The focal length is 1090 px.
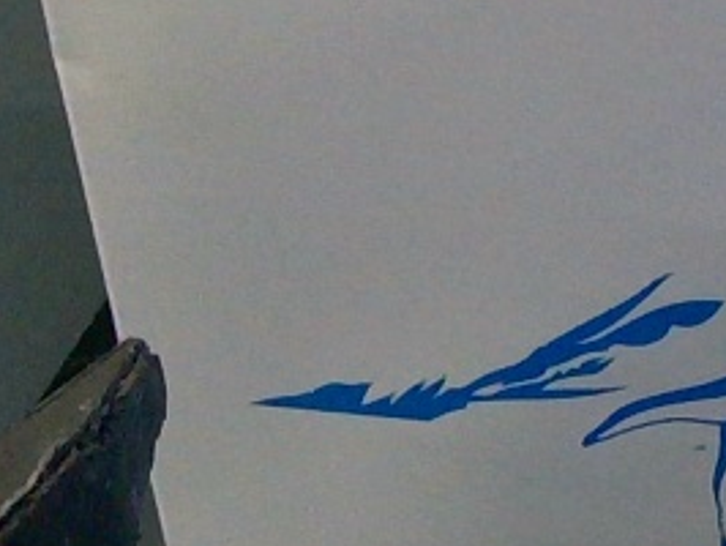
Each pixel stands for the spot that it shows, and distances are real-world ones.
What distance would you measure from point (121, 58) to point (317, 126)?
0.137ft

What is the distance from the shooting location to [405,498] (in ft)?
0.918

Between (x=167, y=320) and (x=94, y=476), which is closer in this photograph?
(x=94, y=476)

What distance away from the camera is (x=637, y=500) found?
265 mm

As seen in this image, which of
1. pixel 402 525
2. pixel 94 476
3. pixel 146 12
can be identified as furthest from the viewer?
pixel 402 525

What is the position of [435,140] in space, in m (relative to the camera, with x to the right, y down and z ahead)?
(0.015, -0.027, 0.220)

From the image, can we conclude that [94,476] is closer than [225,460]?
Yes

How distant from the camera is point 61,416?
0.298 ft

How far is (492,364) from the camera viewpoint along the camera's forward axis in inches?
9.84

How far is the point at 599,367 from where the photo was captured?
244 millimetres

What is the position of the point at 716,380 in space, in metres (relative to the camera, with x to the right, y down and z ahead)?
(0.079, 0.024, 0.240)

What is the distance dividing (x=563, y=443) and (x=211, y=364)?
85 millimetres

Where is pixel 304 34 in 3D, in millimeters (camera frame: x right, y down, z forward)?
(-11, -47, 212)

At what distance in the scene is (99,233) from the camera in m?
0.252

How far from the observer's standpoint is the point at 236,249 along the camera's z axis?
0.247 m

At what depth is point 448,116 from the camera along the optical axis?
216 millimetres

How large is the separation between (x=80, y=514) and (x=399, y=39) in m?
0.138

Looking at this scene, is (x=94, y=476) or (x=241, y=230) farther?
(x=241, y=230)

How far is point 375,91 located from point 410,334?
6.1 cm

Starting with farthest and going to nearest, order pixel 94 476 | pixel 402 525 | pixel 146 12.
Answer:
pixel 402 525
pixel 146 12
pixel 94 476

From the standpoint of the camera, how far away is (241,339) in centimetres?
26.1

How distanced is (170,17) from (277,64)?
0.023m
